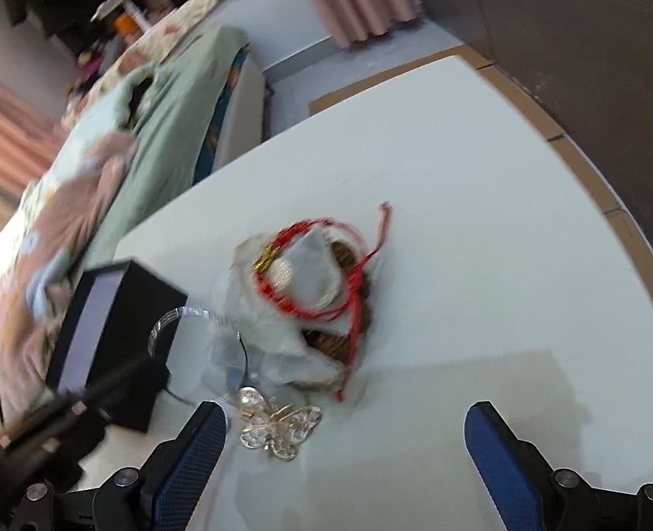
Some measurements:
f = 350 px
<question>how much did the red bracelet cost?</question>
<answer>i can't tell its price from the photo.</answer>
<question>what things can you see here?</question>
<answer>there's a white table with a red cord bracelet, a butterfly ornament, a thin silvery band, a black box and a bundle in clear plastic, plus gripper fingers in front and a bed and curtains behind.</answer>
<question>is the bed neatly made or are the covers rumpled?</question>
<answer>the covers look rumpled.</answer>
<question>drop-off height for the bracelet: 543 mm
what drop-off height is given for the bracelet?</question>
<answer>the drop-off height given is 543 mm.</answer>
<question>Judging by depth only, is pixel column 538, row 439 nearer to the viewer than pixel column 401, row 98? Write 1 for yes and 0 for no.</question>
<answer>1</answer>
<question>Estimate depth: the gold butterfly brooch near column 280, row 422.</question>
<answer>Approx. 14.8 centimetres</answer>
